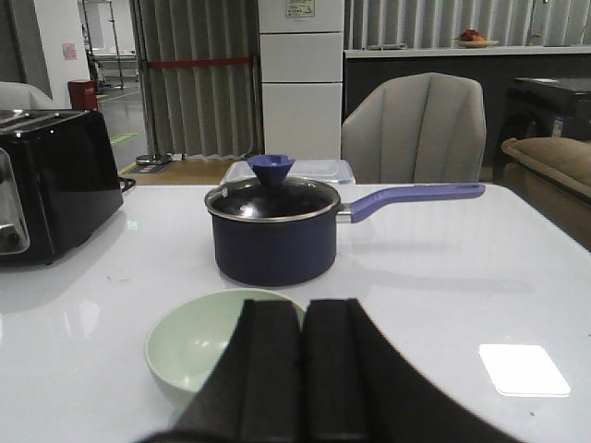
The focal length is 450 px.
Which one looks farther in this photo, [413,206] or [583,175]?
[583,175]

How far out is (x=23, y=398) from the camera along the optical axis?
0.386m

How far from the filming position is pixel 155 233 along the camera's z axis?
71.2 centimetres

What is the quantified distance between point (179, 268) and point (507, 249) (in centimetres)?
45.5

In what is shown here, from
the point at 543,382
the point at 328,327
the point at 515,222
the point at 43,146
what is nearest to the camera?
the point at 328,327

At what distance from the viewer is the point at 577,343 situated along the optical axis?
0.444 metres

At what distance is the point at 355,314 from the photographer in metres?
0.110

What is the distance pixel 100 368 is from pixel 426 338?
1.025ft

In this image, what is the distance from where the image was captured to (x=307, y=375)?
0.296 ft

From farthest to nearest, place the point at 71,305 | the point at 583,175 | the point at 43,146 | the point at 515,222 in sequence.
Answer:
the point at 583,175 → the point at 515,222 → the point at 43,146 → the point at 71,305

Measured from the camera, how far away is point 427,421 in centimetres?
7.4

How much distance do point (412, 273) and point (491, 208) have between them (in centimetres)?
30.4

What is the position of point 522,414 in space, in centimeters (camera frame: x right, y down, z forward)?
(18.1, 16.1, 36.2)

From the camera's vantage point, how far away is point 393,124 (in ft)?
5.252

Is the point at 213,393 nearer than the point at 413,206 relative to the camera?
Yes

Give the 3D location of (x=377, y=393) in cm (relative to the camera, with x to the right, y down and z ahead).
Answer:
(1.5, 3.2, 8.0)

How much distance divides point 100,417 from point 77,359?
0.290 feet

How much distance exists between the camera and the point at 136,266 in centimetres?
61.0

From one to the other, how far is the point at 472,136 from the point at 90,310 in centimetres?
122.0

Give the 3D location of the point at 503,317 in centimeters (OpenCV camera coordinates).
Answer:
(22.5, 11.4, 48.9)

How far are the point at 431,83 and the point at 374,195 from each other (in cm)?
111.6

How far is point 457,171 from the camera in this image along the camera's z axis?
1.453 metres

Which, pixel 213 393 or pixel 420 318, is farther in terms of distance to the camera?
pixel 420 318
